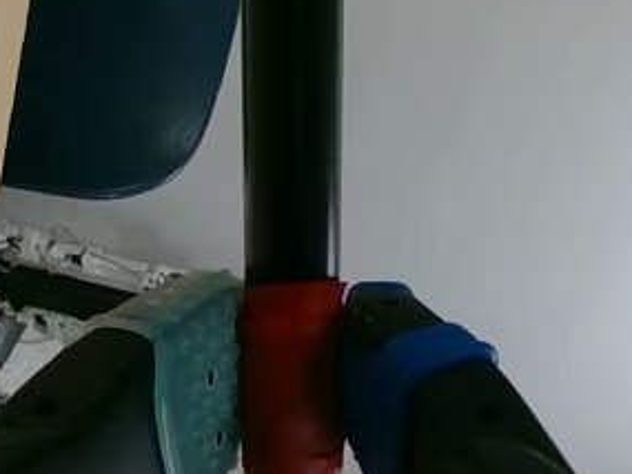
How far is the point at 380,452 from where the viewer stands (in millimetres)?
105

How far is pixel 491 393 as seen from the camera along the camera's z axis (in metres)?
0.093

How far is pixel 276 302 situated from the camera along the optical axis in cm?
11.6

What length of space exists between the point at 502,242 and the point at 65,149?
1.177 m

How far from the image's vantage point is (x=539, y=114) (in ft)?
4.665

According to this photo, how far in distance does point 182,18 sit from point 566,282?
1.251 metres

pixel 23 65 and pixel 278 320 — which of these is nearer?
pixel 278 320

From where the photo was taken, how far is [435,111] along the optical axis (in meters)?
1.469

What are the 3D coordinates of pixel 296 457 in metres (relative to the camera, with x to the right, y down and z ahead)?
(-0.003, 0.030, 0.118)

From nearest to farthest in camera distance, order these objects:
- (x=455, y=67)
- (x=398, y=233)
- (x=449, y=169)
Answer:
(x=455, y=67) < (x=449, y=169) < (x=398, y=233)

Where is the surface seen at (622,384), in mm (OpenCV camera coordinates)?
(684, 329, 1883)

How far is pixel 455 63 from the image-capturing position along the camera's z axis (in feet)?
4.570

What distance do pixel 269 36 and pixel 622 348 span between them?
6.004 feet

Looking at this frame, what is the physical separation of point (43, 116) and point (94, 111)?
33mm

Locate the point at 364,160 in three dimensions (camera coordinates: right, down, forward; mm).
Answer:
(91, -138, 1588)

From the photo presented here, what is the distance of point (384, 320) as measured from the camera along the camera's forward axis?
0.109 metres

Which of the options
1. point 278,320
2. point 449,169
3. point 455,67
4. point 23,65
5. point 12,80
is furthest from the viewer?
point 449,169

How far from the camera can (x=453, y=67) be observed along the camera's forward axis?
55.02 inches

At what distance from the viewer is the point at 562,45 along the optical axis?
4.343 ft

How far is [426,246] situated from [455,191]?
0.543ft

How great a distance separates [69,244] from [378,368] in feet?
6.134
